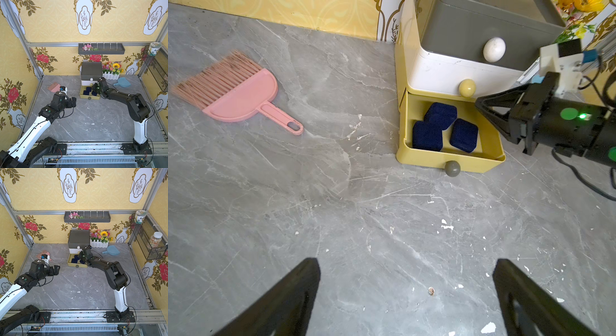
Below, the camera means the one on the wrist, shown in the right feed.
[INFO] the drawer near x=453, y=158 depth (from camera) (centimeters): 33.7
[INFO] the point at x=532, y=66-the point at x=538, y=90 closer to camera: point at x=538, y=90
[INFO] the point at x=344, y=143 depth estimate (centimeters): 35.6
